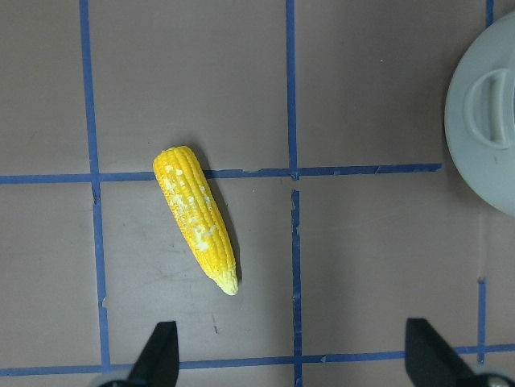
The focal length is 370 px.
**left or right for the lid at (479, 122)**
right

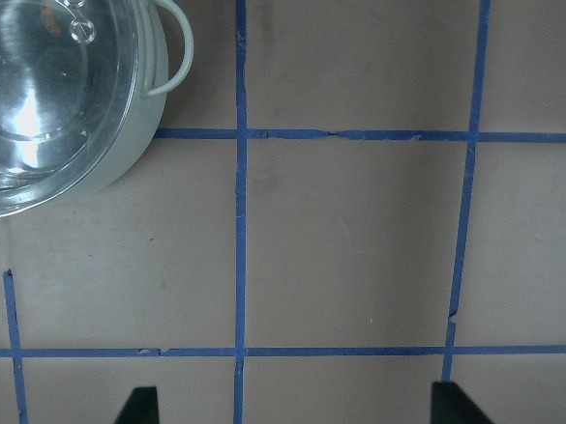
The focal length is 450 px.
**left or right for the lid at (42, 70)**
left

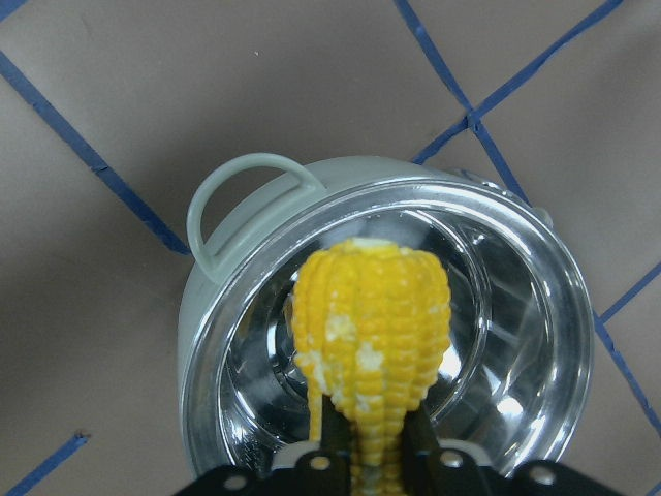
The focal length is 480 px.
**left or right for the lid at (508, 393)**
right

